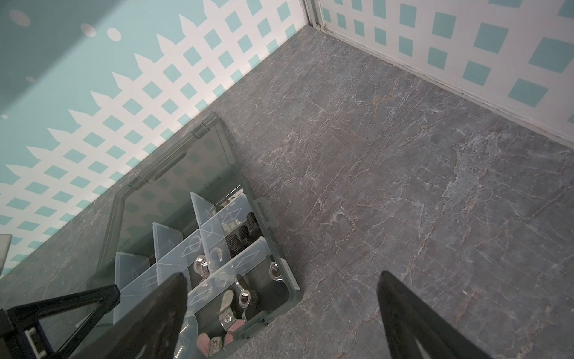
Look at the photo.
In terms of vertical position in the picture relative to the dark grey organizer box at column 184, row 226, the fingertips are further down.
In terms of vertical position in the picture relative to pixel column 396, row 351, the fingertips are further up.
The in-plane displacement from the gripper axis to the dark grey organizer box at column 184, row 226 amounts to 16 centimeters to the left and 14 centimeters down.
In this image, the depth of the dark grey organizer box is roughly 34 centimeters.
